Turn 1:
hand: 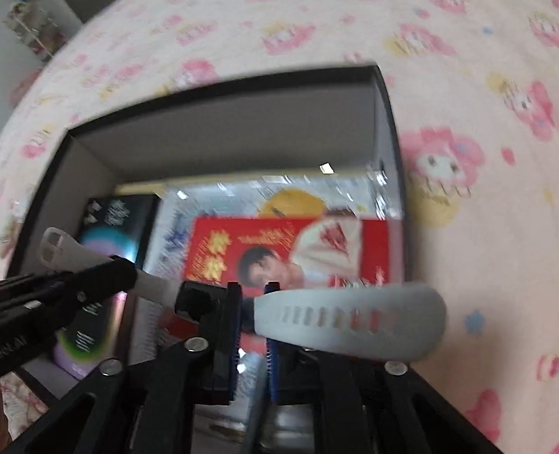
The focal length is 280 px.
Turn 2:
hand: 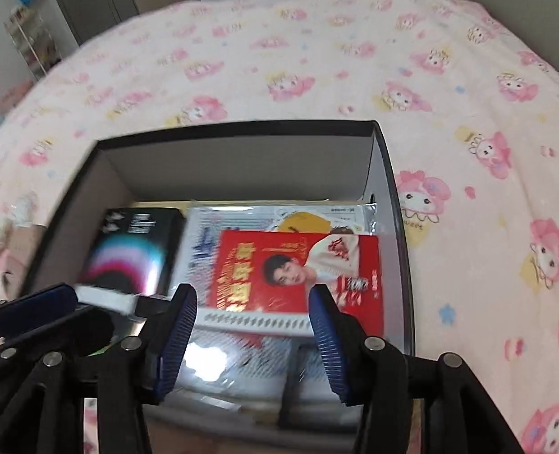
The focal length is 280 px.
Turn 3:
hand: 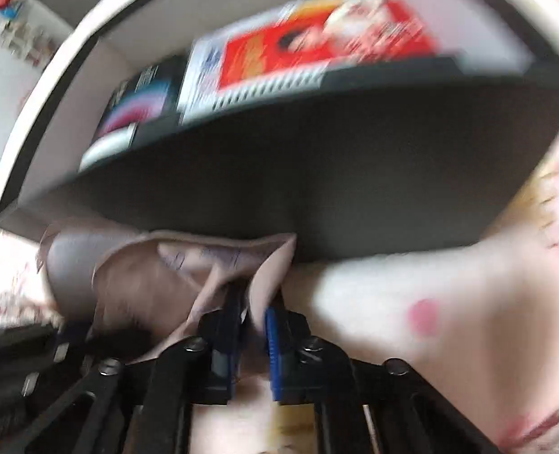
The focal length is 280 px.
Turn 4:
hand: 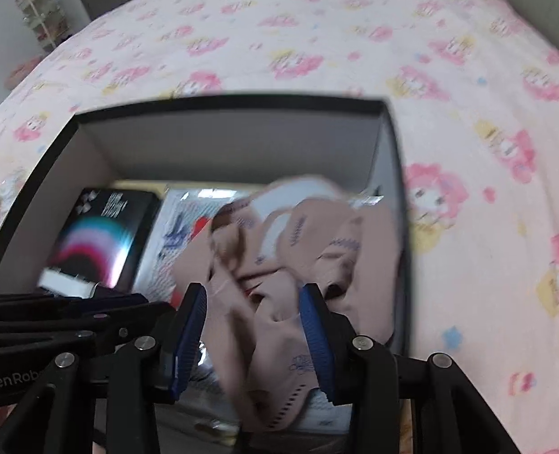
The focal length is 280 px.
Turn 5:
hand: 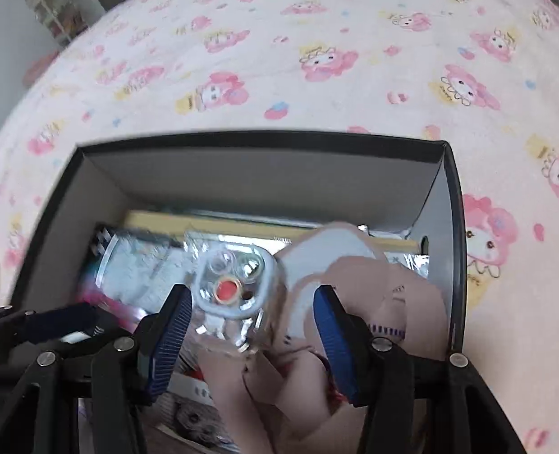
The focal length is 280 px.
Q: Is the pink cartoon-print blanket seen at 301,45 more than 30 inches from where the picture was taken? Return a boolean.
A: False
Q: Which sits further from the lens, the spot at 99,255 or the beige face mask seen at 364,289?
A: The spot at 99,255.
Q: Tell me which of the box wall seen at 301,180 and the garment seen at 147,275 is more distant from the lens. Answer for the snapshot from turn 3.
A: The garment.
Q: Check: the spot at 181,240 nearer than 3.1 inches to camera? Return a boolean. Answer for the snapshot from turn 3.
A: False
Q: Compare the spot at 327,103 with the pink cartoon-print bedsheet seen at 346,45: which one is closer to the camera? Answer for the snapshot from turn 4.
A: The spot at 327,103.
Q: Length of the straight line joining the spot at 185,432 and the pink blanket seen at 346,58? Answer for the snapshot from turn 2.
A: Approx. 23.9 inches.
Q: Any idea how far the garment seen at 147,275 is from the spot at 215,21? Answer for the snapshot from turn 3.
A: Approx. 9.7 inches.
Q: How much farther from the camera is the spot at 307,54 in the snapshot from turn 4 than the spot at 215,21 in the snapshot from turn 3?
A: 6.8 inches.
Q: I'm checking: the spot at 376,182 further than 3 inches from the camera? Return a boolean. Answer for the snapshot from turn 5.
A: True
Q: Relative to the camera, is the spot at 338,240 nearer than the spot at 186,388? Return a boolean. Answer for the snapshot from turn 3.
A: False
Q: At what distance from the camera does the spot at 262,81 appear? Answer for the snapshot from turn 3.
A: Approx. 5.5 inches.
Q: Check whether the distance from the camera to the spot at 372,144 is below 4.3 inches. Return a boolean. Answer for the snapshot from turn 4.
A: False
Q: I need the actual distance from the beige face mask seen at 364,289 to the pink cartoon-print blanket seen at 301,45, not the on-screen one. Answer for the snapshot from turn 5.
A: Approx. 14.3 inches.
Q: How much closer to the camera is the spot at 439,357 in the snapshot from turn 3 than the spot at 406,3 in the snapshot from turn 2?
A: 17.0 inches.
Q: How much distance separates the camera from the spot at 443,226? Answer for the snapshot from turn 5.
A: Approx. 5.4 inches.
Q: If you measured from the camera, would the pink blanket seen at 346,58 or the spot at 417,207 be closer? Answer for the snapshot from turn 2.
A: The spot at 417,207.
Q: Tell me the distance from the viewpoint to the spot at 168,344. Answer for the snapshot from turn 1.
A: Approx. 6.6 inches.
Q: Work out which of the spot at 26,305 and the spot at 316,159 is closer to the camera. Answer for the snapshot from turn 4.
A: The spot at 26,305.
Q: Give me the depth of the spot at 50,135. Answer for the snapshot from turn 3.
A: Approx. 6.8 inches.
